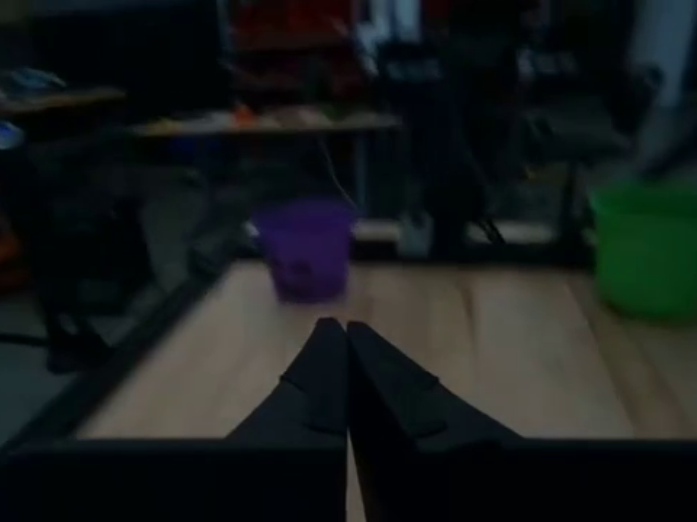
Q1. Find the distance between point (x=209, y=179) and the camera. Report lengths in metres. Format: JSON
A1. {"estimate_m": 3.61}

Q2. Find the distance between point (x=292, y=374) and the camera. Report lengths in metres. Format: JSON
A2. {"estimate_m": 0.08}

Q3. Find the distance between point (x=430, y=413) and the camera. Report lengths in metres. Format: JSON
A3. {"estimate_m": 0.07}

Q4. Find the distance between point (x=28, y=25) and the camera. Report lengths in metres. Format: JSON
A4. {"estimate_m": 3.74}

